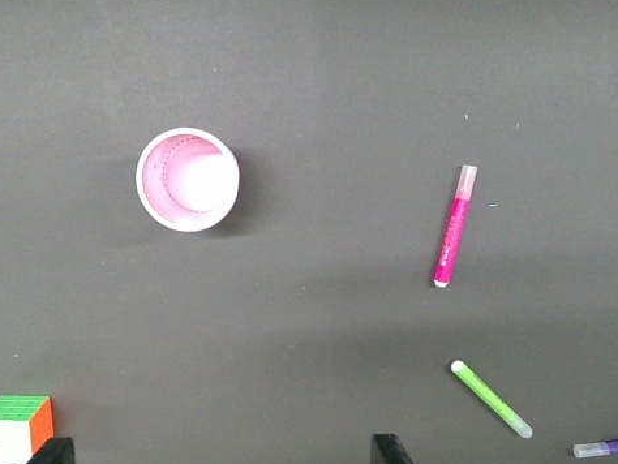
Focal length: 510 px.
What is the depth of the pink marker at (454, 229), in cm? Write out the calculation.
Physical span ≈ 13.3 cm
Opposite edges: (440, 287), (470, 166)
Span in the image = √((470 − 440)² + (287 − 166)²) = 125 px
Depth = focal length × physical span / span in the image = 510 × 13.3 / 125 = 54.3 cm
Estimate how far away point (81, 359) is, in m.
0.591
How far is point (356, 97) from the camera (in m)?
0.518
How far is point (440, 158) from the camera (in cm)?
53.2
